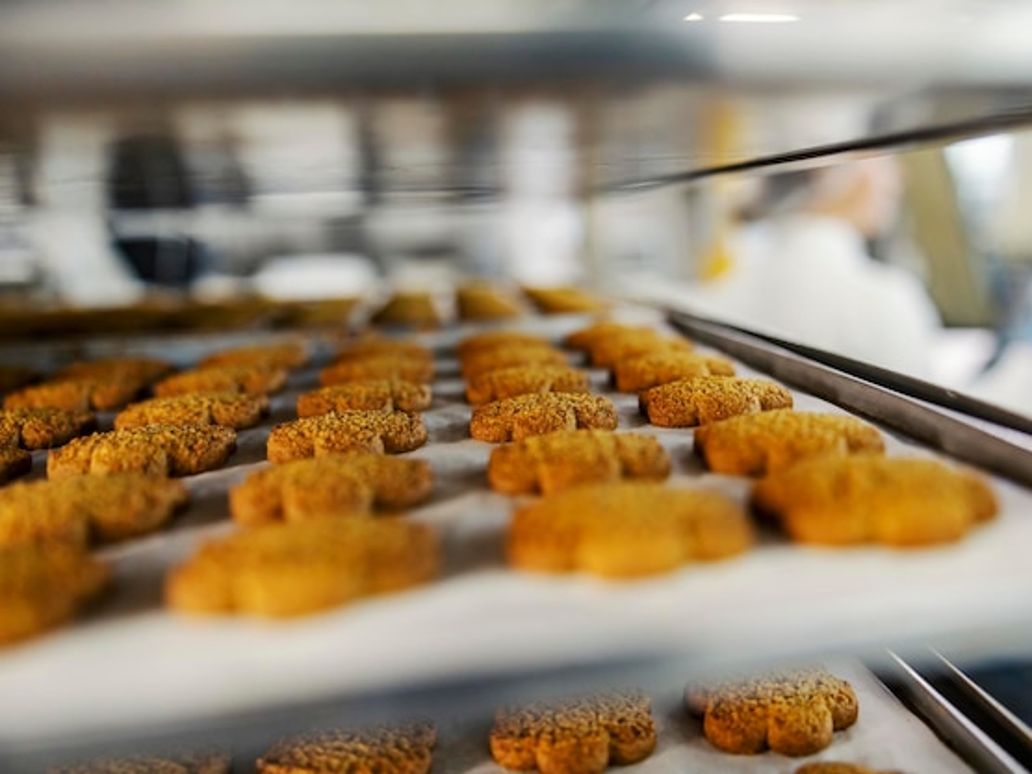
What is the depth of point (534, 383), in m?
0.556
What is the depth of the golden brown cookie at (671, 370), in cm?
57.4
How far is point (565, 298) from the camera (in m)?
1.050
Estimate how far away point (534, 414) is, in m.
0.473
